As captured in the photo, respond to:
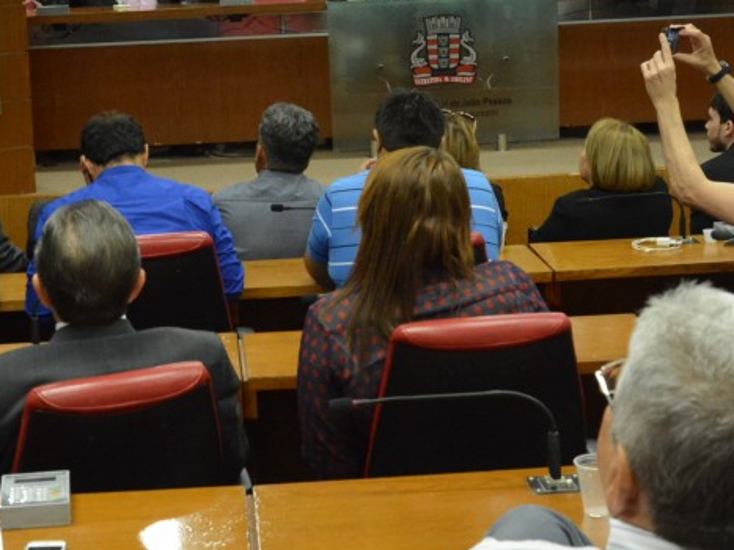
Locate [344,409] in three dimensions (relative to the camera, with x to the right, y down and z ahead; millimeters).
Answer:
(-39, 236, 2718)

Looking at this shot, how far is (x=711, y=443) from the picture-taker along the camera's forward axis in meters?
1.44

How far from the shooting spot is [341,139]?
807 cm

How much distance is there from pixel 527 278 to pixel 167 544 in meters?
1.09

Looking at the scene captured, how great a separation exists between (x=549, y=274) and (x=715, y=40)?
483 cm

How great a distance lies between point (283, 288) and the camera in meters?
4.00

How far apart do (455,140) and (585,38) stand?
4.11 meters

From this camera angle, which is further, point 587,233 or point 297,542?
point 587,233

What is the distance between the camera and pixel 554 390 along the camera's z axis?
277cm

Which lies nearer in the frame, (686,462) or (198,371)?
(686,462)

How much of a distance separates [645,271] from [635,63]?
15.2ft

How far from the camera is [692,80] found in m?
8.36

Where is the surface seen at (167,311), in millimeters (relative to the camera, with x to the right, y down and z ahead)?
(-500, 93, 3835)

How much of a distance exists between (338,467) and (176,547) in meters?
0.74

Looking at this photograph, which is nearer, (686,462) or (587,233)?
(686,462)

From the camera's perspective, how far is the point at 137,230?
4.10 metres

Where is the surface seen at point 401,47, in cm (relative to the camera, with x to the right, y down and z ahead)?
(18, -118, 798)

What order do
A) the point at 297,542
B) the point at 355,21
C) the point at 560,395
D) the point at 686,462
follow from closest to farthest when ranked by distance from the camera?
the point at 686,462 → the point at 297,542 → the point at 560,395 → the point at 355,21

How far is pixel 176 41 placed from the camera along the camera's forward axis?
814cm

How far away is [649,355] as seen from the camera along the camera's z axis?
1510 mm

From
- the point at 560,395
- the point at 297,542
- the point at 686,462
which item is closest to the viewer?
the point at 686,462

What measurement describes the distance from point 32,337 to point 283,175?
2.92ft

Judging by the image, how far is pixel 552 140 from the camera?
8271mm
